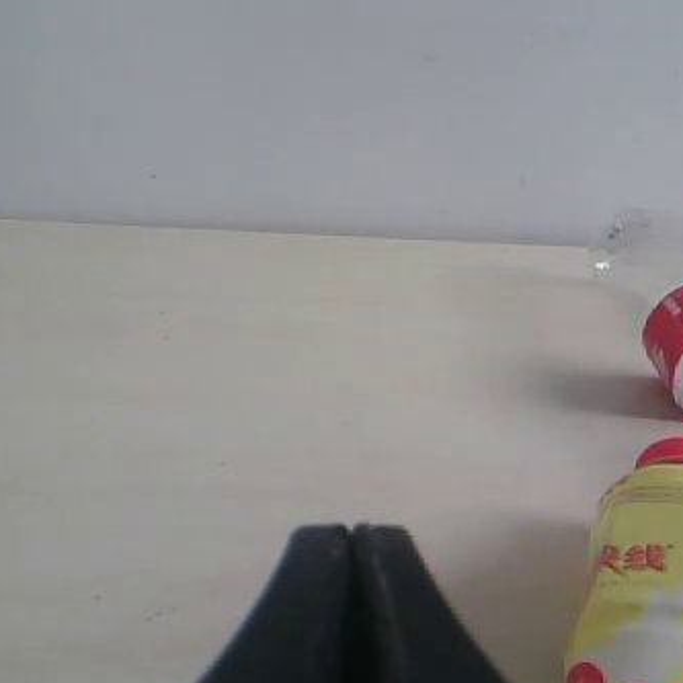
Find: distance between gripper tips and the bottle @ [669, 638].
[A] 150mm
[B] 223mm
B
